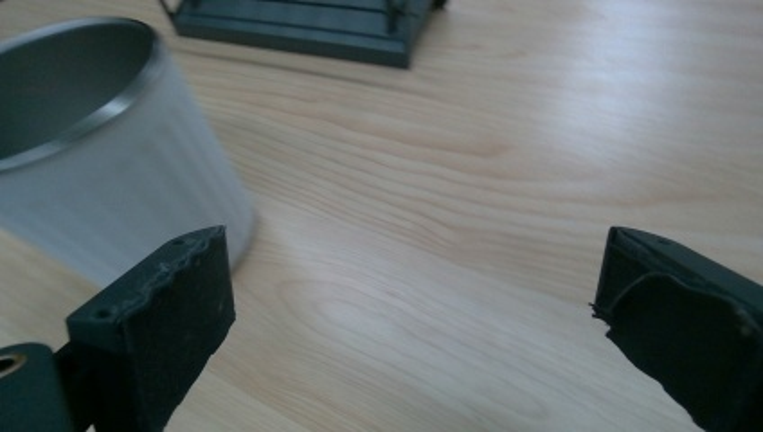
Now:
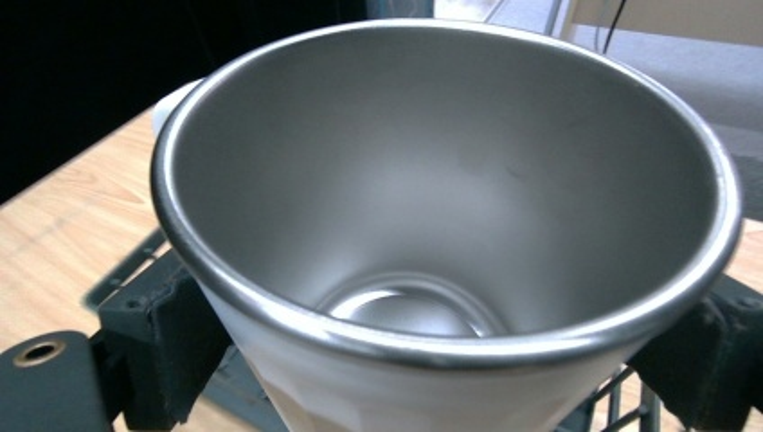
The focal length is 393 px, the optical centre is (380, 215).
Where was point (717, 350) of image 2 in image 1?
out of view
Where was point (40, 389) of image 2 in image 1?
on the gripper
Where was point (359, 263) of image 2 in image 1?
out of view
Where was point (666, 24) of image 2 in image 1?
out of view
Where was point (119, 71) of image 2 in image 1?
out of view
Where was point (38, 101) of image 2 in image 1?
out of view
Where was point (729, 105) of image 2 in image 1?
out of view
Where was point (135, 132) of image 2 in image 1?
out of view
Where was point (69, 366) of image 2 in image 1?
on the gripper
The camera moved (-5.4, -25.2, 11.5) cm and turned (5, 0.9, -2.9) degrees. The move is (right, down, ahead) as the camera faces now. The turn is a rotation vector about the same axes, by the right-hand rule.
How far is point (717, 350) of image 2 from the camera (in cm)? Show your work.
In image 1: out of view, so can't triangulate
Depth ~ 6.2 cm
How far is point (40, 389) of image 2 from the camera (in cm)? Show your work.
In image 1: it moves with the camera, so can't triangulate
Depth ~ 5.3 cm
